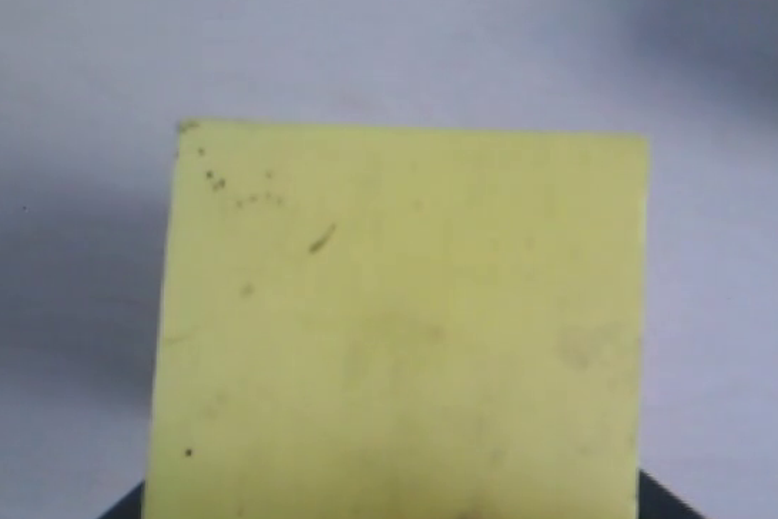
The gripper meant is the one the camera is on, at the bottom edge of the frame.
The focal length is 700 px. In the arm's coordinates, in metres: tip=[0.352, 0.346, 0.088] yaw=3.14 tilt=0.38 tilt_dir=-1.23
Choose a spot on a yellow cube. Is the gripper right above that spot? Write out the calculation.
Yellow cube: pixel (393, 370)
Going straight down, the gripper lands at: (426, 410)
Gap right in the image ≈ 0.004 m
Gap up in the image ≈ 0.026 m
Image right, in the arm's axes = (cos(yaw), sin(yaw)) = (cos(3.14), sin(3.14)) = (-1.000, 0.002)
Image up, in the arm's axes = (-sin(yaw), cos(yaw)) = (-0.002, -1.000)
Move = gap right * image right + gap up * image up = 0.004 * (-1.000, 0.002) + 0.026 * (-0.002, -1.000) = (-0.004, -0.026) m
Goal = tip + move = (0.352, 0.346) + (-0.004, -0.026) = (0.348, 0.320) m
Distance to move = sqrt((-0.004)^2 + (-0.026)^2) = 0.026 m
Lined up (within 0.02 m)? 0.026 >= 0.02, so no
